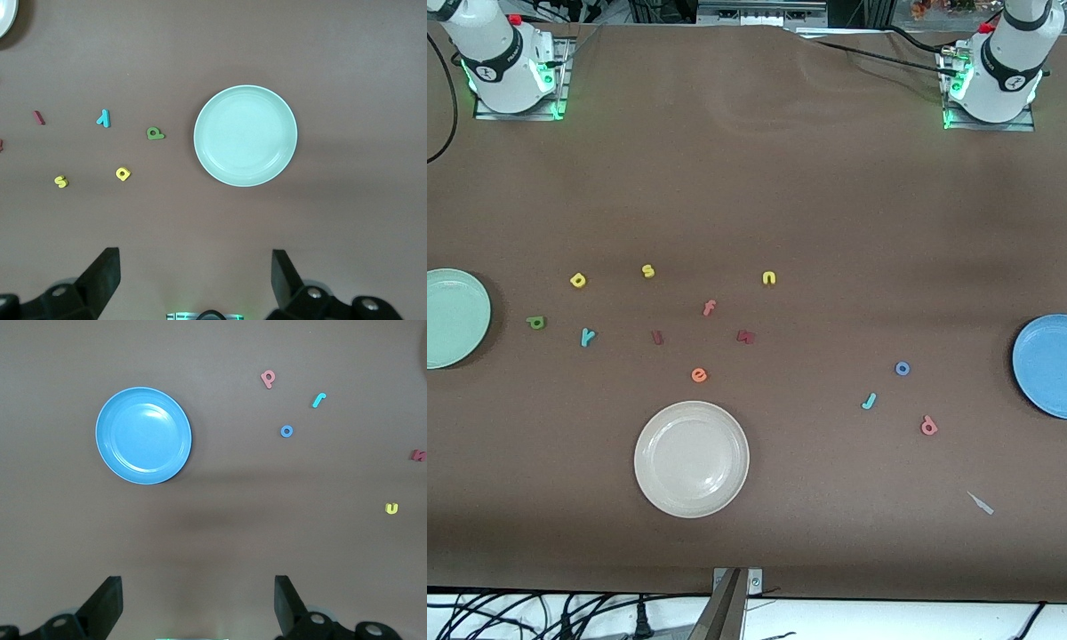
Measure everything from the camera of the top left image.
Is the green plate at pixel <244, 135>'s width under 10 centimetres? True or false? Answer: false
